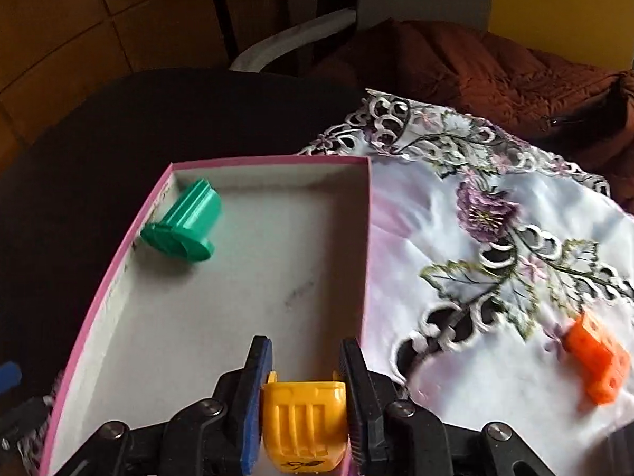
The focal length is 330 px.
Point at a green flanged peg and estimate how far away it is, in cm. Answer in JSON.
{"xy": [180, 235], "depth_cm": 21.6}
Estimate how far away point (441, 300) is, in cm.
20.6
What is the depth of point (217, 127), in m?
0.370
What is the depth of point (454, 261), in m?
0.221
